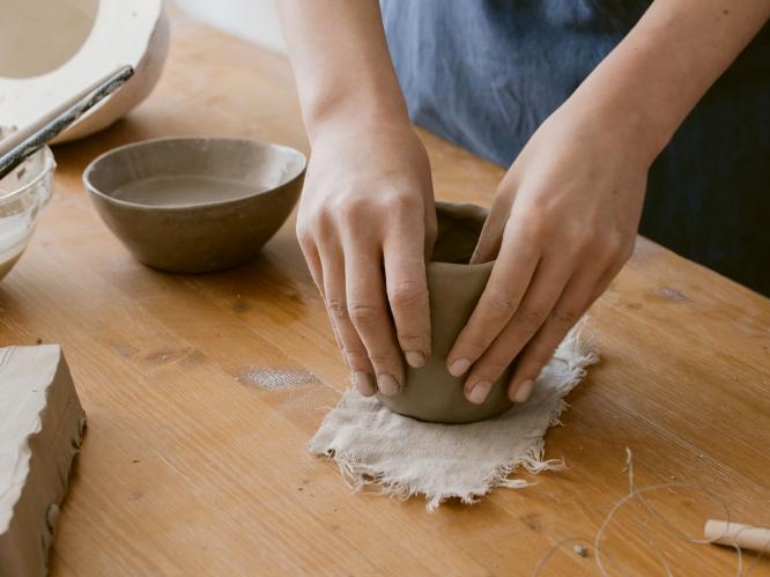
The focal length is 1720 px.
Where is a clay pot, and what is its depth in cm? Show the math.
Pixel: (449, 322)
Edge pixels: (439, 421), (463, 204)
Span in pixels = √((463 - 439)² + (421 - 204)²) = 218 px
Real span ≈ 13.3 cm
Depth = focal length · real span / span in pixels = 1720 · 13.3 / 218 = 104.9 cm
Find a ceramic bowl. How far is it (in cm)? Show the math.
Pixel: (195, 198)
Edge pixels: (94, 202), (300, 193)
Span in pixels = √((300 - 94)² + (202 - 193)²) = 206 px
Real span ≈ 14.8 cm
Depth = focal length · real span / span in pixels = 1720 · 14.8 / 206 = 123.6 cm
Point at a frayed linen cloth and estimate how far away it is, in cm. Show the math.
Pixel: (451, 445)
Edge pixels: (312, 452), (597, 360)
Span in pixels = √((597 - 312)² + (452 - 360)²) = 299 px
Real span ≈ 18.1 cm
Depth = focal length · real span / span in pixels = 1720 · 18.1 / 299 = 104.1 cm
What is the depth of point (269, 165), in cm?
128.8
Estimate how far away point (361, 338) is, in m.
1.03
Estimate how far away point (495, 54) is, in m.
1.47
